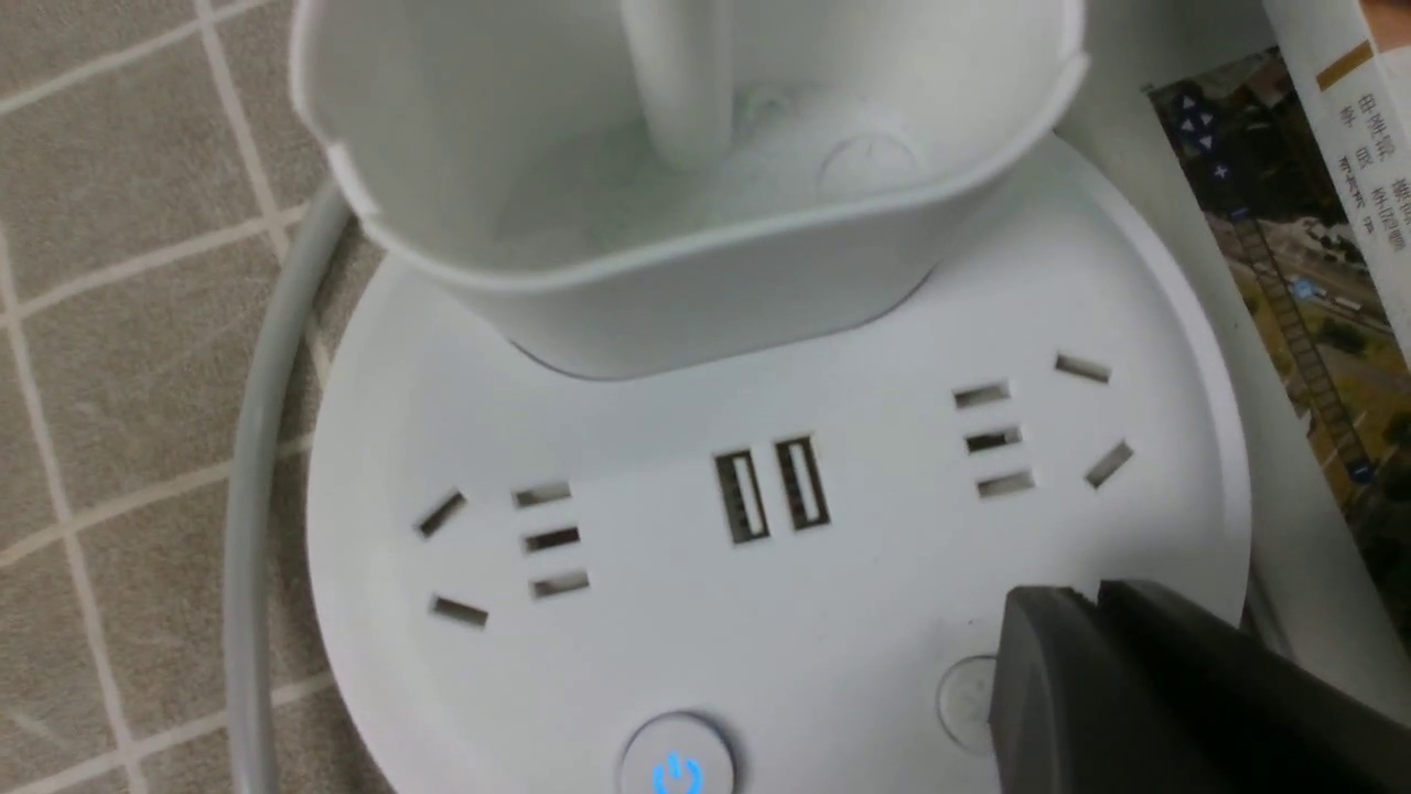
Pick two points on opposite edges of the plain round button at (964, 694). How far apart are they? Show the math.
Actual size ≈ 1.1 cm
Edge pixels: (962, 748), (966, 657)
Size in pixels = √((966 − 962)² + (748 − 657)²) = 91 px
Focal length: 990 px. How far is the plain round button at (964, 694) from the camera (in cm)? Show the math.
Distance from the camera = focal length × actual size / size in pixels = 990 × 1.1 / 91 = 12.0 cm
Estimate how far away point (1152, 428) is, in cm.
13.3
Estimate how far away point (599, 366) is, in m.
0.126
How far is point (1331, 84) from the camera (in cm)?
13.8
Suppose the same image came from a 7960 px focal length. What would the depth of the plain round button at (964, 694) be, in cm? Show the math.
Distance from the camera = focal length × actual size / size in pixels = 7960 × 1.1 / 91 = 96.2 cm
